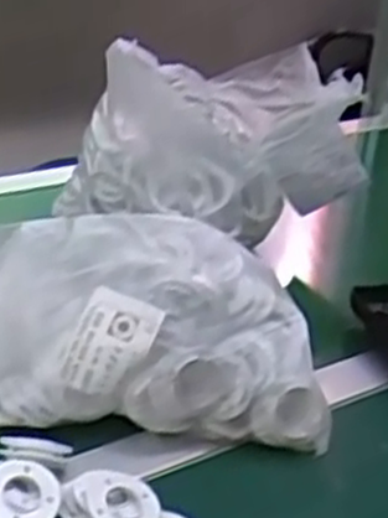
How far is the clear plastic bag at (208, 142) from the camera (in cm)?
84.4
